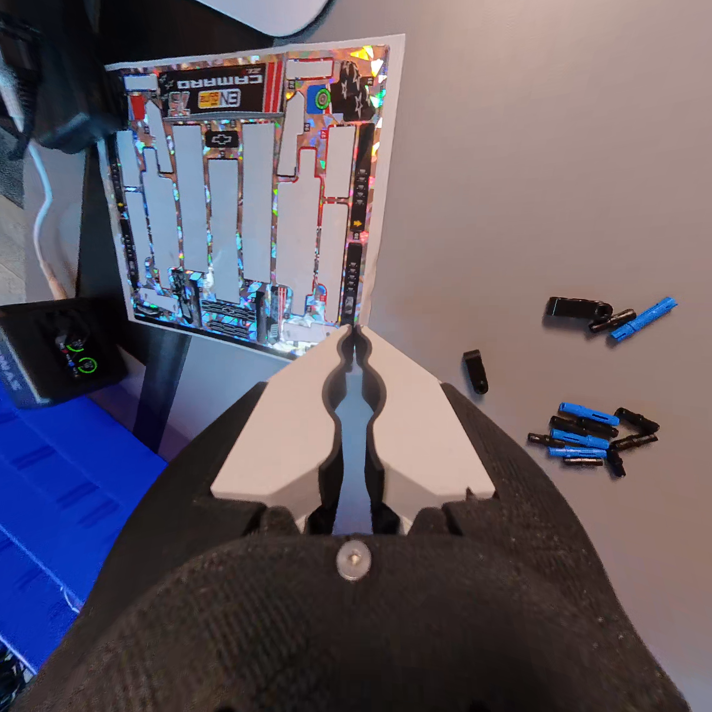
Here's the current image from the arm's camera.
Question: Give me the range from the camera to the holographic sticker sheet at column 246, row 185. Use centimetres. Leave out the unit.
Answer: 17.2

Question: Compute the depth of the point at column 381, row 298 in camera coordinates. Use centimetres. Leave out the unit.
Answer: 16.8

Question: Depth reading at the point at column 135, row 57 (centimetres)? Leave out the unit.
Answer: 17.3

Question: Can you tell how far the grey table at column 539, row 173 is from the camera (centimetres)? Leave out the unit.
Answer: 12.8

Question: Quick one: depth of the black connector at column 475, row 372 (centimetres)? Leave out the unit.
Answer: 15.5

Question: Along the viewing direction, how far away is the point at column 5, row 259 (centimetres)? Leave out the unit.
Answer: 137.9

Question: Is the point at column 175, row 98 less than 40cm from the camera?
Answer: yes

